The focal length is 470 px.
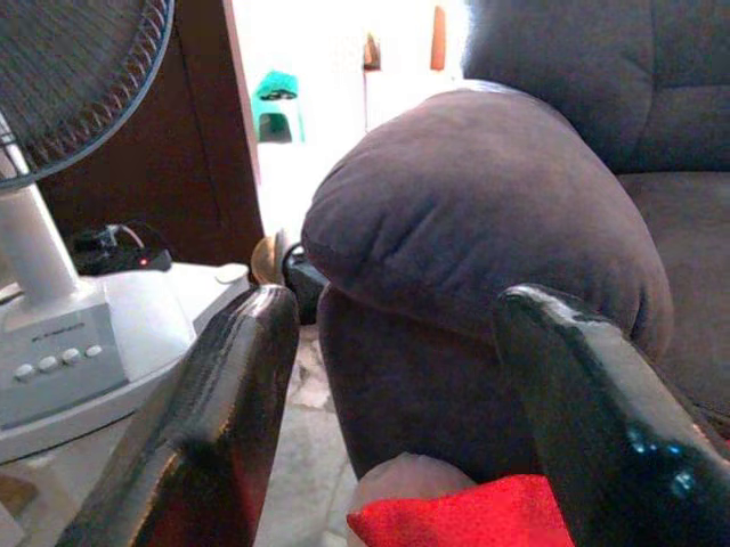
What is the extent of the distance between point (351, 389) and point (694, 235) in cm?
37.0

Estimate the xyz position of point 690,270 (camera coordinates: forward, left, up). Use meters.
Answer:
(0.406, -0.284, 0.003)

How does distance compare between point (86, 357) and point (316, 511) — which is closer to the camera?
point (86, 357)

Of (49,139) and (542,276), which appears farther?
(49,139)

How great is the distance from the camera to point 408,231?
28.6 cm

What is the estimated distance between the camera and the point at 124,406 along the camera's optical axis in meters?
0.415

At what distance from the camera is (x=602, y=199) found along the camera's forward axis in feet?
1.034

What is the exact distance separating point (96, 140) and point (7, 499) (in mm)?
632

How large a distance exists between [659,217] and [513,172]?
0.301 m

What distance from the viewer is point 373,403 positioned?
41.1cm

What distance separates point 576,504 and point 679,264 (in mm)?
425

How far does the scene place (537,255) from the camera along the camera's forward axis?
0.902 ft

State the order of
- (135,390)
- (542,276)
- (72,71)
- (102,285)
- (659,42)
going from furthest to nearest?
(659,42)
(102,285)
(135,390)
(72,71)
(542,276)

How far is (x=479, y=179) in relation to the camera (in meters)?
0.290

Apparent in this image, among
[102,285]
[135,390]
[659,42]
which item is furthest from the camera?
[659,42]

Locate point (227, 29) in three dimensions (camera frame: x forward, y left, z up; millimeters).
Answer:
(966, 299, 517)

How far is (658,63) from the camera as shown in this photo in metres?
0.655

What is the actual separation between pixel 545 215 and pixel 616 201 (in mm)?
85

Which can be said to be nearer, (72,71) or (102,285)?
(72,71)

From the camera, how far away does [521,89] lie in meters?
0.703

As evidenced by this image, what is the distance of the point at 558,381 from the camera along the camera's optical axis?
0.075 metres

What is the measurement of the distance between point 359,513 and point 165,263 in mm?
498

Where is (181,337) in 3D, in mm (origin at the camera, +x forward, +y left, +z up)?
(474, 193, -66)
